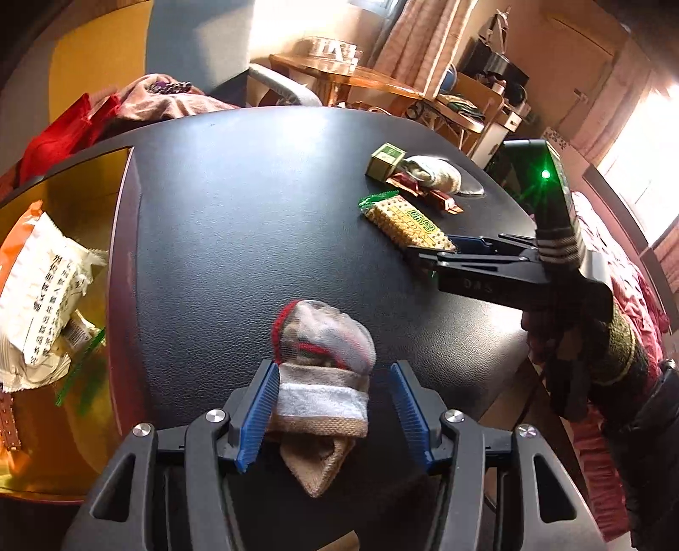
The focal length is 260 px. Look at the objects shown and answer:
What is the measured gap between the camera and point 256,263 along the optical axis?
19.4 cm

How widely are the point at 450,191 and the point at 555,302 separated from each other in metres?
0.249

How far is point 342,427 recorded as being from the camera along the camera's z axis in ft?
0.349

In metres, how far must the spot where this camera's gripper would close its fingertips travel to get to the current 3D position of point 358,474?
0.076

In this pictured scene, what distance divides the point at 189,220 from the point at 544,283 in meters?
0.268

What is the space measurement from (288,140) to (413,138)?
0.297 m

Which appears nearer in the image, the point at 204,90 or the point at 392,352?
the point at 392,352

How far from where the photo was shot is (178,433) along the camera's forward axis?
0.068 meters

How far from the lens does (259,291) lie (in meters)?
0.182

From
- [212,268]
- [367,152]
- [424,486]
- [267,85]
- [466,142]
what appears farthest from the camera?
[466,142]

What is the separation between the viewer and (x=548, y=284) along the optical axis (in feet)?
0.357

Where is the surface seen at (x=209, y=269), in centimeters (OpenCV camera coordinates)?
(-9.3, -2.0, 18.0)

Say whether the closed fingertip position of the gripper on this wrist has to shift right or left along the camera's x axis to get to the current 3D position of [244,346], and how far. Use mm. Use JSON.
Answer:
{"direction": "left", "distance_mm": 57}

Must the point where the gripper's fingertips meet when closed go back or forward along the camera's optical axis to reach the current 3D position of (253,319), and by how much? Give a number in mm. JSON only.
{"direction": "forward", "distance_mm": 39}

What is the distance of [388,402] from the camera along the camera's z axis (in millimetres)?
162

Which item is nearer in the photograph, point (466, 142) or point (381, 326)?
point (381, 326)

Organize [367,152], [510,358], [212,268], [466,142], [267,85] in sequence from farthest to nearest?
[466,142]
[267,85]
[367,152]
[510,358]
[212,268]

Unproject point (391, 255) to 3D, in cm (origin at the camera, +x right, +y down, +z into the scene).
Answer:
(5.4, -3.8, 23.7)

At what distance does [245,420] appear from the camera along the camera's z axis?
2.91 inches

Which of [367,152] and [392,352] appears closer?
[392,352]

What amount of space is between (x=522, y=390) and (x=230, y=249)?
0.297 meters

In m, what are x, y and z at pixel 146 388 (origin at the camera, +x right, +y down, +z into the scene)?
(-0.114, 0.057, 0.121)

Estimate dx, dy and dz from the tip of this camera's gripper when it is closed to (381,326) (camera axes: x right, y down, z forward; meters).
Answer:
(0.036, -0.011, 0.062)

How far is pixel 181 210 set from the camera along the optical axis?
0.203 metres

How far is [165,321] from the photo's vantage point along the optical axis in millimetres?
150

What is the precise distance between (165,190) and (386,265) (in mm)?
236

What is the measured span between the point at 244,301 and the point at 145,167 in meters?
0.235
